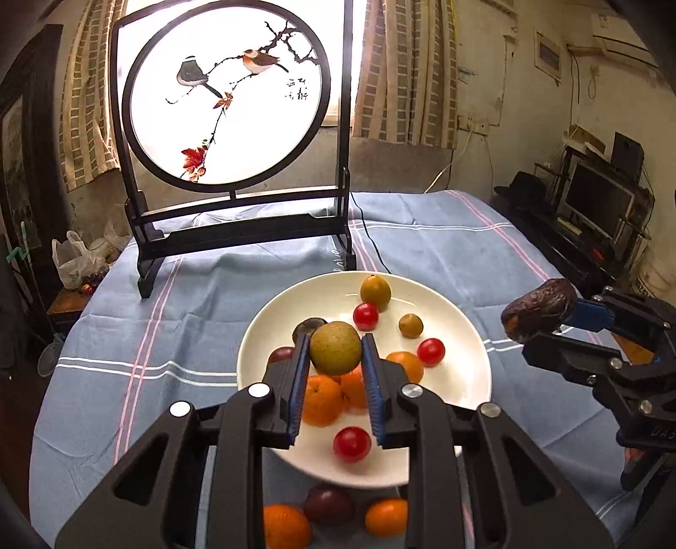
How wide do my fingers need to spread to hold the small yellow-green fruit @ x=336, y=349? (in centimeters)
around 2 cm

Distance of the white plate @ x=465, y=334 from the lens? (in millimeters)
around 269 mm

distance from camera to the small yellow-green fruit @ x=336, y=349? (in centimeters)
around 11 cm

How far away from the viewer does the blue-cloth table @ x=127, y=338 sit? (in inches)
around 10 in

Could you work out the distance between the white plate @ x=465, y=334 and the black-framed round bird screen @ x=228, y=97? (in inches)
around 17 in

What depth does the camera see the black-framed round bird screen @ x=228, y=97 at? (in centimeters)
around 27 cm

